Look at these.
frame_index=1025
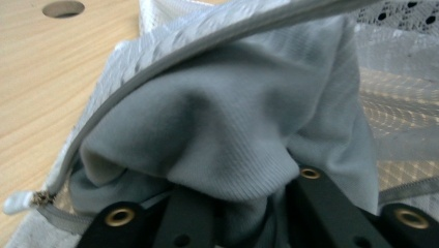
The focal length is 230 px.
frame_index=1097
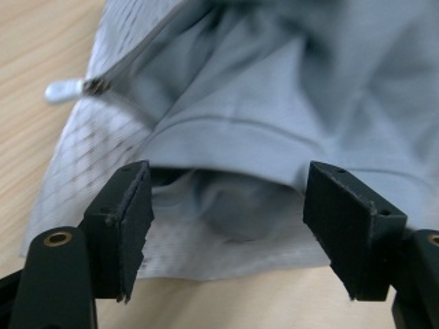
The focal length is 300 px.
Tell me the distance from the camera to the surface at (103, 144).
16.8 centimetres
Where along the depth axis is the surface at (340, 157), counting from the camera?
12.3 centimetres
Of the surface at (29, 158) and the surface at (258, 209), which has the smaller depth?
the surface at (258, 209)
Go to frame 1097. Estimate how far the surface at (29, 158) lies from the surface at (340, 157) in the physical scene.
16.1 centimetres
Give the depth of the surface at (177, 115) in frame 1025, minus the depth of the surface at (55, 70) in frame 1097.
-12.7 centimetres
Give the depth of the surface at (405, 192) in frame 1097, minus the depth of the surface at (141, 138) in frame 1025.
4.8 centimetres
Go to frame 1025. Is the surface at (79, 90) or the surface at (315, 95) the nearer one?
the surface at (315, 95)
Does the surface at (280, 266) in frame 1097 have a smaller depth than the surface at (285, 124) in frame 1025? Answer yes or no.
no
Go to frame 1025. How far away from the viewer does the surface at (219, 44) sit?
6.8 centimetres
